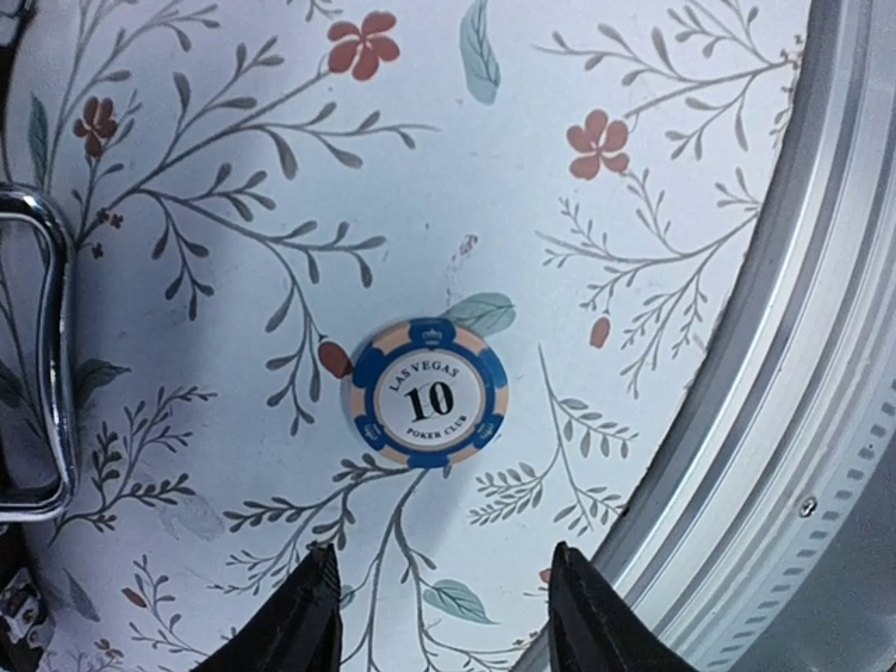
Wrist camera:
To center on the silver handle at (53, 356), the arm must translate left.
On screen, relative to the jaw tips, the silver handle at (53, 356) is higher.
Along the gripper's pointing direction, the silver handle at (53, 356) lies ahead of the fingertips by 0.025m.
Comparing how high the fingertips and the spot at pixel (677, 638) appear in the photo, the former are higher.
